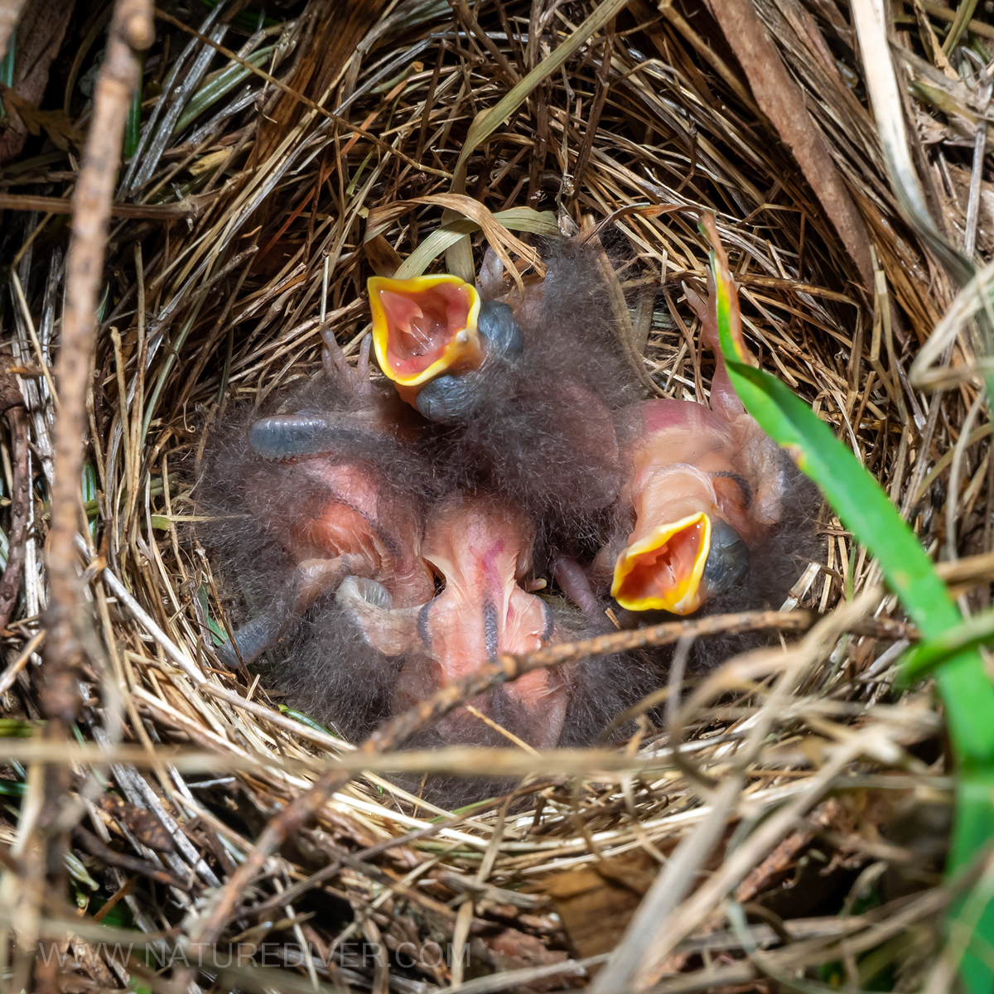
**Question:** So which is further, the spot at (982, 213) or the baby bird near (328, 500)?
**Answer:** baby bird near (328, 500)

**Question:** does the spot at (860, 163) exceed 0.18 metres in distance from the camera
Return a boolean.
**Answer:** false

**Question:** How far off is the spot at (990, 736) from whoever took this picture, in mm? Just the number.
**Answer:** 77

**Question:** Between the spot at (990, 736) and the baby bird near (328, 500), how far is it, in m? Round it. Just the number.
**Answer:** 0.08

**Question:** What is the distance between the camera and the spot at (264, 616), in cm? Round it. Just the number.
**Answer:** 13

